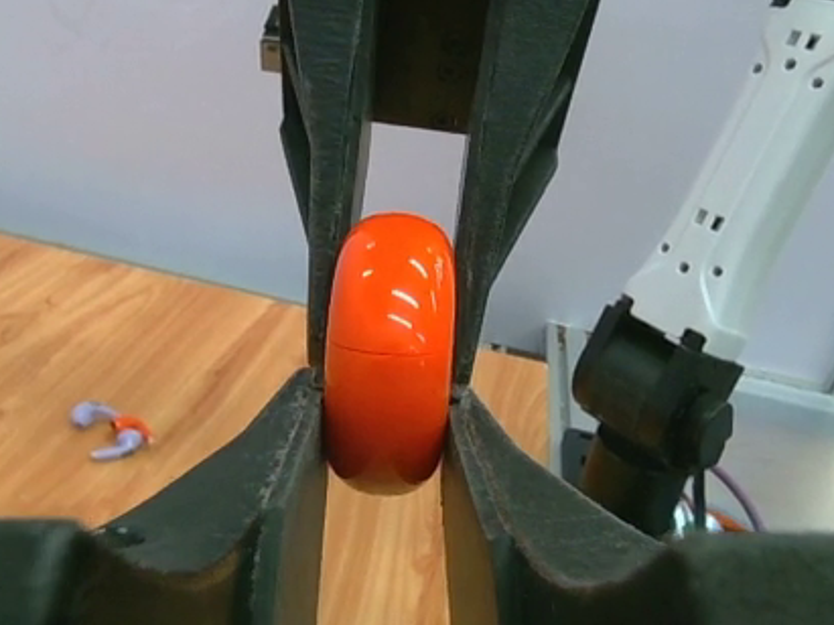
### Fingertips to the tiny orange-red plastic earbud at column 390, row 329: how far?
[A] 3 cm
[B] 7 cm
A

